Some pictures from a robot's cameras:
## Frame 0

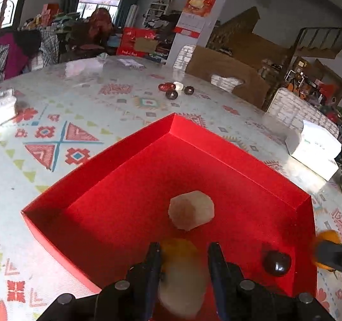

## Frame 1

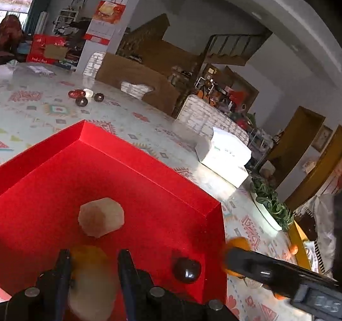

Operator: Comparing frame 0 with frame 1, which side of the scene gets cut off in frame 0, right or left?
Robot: right
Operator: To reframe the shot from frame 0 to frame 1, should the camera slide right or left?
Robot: right
